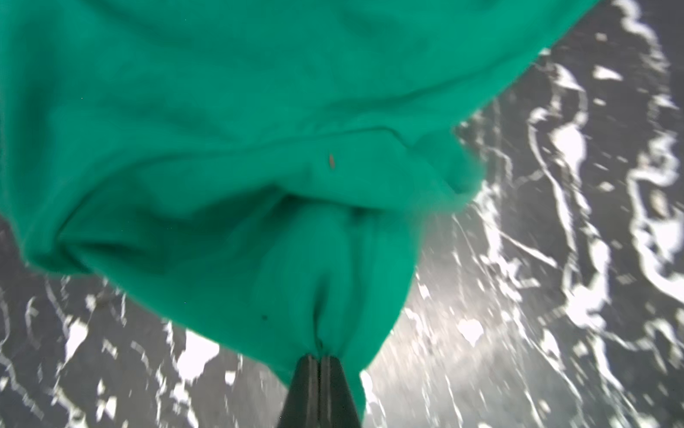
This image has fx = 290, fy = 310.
The actual distance between the point at column 369, row 139 and the point at column 127, row 30 is close to 12.7 cm.
Of the point at column 127, row 30 and the point at column 518, row 339, the more distant from the viewpoint is the point at column 518, row 339.
The point at column 358, row 181 has a depth from the camera of 14.0 cm.
The distance from the camera to the point at column 34, row 50 is 12.8 cm.
The image puts the point at column 266, row 206 at a depth of 13.8 cm.
In this image, the depth of the point at column 42, row 295 is roughly 15.6 cm.
The camera sees the point at column 369, row 139 at a depth of 13.9 cm.
